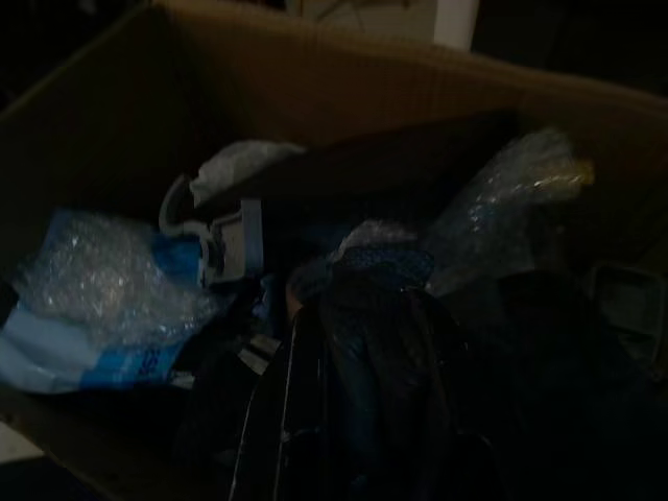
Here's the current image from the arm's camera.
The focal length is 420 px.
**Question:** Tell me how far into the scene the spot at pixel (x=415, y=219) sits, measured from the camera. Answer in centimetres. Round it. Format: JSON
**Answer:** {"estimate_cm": 21}

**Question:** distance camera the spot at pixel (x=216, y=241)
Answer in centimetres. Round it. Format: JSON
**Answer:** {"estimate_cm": 31}

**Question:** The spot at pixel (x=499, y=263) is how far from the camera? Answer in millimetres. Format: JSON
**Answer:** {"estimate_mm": 252}

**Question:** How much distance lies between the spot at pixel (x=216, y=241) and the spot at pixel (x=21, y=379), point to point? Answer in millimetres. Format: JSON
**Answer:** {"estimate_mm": 147}

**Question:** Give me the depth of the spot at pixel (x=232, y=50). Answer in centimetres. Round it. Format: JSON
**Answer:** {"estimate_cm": 37}

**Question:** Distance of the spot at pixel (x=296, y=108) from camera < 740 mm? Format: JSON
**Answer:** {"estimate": true}

